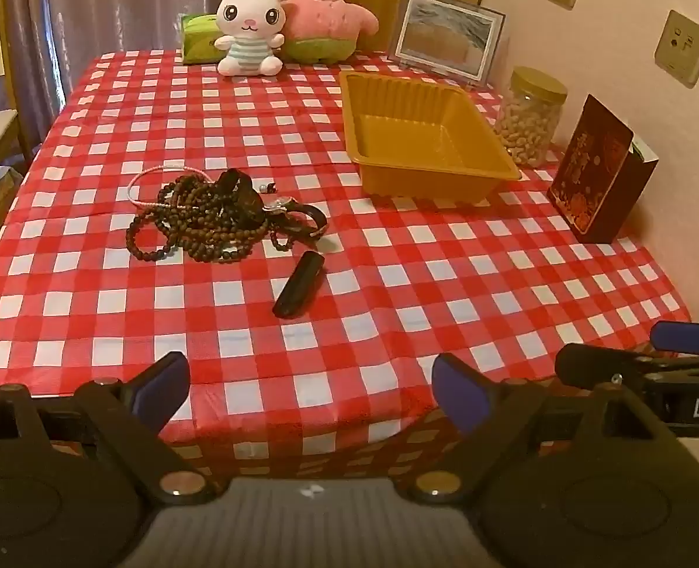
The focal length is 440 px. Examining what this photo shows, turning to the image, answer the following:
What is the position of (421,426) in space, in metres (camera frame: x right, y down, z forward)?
(0.064, 0.126, 0.367)

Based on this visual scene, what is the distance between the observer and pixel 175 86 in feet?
2.12

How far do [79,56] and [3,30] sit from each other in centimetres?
42.0

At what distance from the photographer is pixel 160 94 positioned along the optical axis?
61.9 cm

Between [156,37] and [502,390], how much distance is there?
182.4 cm

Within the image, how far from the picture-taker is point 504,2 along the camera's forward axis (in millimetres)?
763

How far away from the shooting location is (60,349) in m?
0.31

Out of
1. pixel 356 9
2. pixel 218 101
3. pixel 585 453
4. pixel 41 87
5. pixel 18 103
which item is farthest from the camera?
pixel 41 87

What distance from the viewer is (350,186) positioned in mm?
524

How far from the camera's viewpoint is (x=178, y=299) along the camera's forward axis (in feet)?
1.21

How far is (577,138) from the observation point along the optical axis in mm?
508

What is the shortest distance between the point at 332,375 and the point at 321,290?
92mm

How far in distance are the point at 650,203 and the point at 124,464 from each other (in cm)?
69.2

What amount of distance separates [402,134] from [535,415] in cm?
61.2

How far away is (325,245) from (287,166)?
0.15 meters

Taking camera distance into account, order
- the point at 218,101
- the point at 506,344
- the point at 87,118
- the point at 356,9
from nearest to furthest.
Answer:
the point at 506,344 < the point at 87,118 < the point at 218,101 < the point at 356,9

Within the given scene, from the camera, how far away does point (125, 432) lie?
7.1 centimetres

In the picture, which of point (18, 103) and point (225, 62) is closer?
point (225, 62)

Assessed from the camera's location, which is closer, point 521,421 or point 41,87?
point 521,421

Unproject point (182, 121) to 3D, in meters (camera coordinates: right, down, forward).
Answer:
(-0.241, -0.235, 0.572)

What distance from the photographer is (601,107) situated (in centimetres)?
44.6

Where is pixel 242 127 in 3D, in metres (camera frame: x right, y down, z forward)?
(-0.152, -0.225, 0.585)

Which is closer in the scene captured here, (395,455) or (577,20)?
(395,455)
